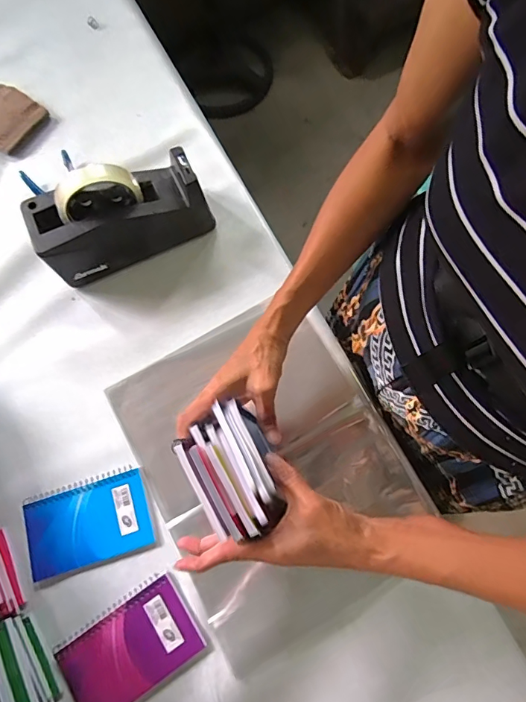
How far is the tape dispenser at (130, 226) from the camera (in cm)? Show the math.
Edge pixels: (35, 251), (200, 185)
Physical size ≈ 21.1 cm
Size in the image = sqrt((200 - 35)^2 + (251 - 185)^2) = 178 px
Focal length ≈ 440 px
Depth = focal length * physical size / size in the image = 440 * 21.1 / 178 = 52.2 cm
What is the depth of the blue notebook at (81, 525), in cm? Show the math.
Edge pixels: (27, 545), (150, 503)
Physical size ≈ 13.9 cm
Size in the image = sqrt((150 - 27)^2 + (545 - 503)^2) = 130 px
Depth = focal length * physical size / size in the image = 440 * 13.9 / 130 = 47.0 cm
